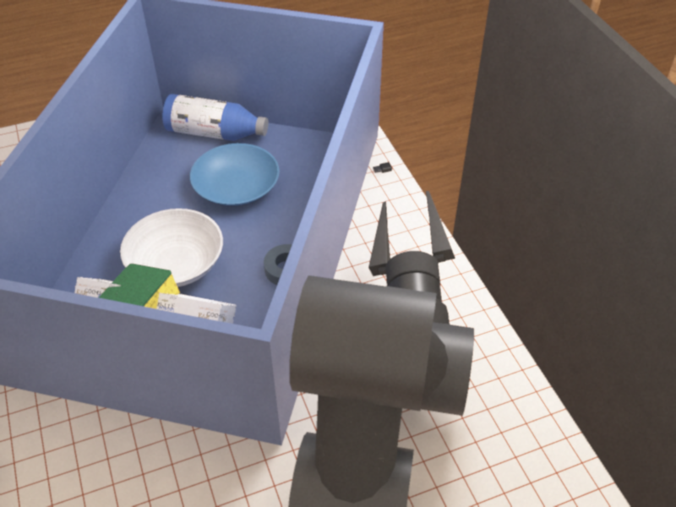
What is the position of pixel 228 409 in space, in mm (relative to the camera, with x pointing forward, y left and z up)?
(924, 129, -183)

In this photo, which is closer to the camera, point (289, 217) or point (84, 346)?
point (84, 346)

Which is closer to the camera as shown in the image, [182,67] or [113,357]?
[113,357]

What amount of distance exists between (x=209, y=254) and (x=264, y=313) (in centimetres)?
13.1

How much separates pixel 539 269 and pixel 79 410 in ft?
3.42

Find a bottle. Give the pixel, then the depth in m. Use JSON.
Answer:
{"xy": [210, 118], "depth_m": 1.294}

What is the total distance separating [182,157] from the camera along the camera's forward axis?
4.290ft

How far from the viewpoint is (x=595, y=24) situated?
1280 millimetres

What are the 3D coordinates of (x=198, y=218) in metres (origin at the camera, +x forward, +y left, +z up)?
(1.167, 0.208, 0.052)

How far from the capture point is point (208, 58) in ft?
4.25

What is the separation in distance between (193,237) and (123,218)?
0.13m

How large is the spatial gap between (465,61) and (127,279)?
1.99 meters

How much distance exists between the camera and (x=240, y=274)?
3.738ft

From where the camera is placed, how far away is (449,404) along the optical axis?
2.868 feet

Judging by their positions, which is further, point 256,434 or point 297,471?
point 256,434

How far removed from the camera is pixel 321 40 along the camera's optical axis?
1.22 metres

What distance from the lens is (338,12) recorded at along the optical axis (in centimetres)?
293.4

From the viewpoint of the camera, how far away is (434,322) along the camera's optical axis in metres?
0.91
